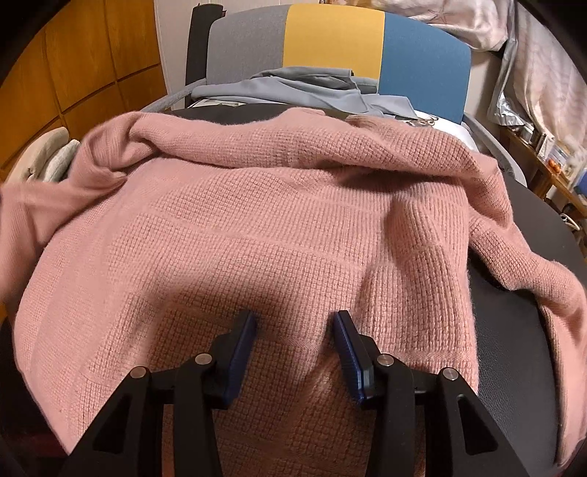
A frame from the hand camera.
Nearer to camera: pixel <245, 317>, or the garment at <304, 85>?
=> Pixel <245, 317>
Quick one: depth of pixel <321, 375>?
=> Approximately 9.9 cm
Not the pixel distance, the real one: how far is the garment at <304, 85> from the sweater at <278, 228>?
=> Approximately 72.4 cm
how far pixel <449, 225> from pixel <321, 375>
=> Approximately 13.4 cm
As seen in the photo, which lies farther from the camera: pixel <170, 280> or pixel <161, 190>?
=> Pixel <161, 190>
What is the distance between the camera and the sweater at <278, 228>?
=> Approximately 16.3 cm
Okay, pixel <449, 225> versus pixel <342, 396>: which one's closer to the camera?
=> Pixel <342, 396>
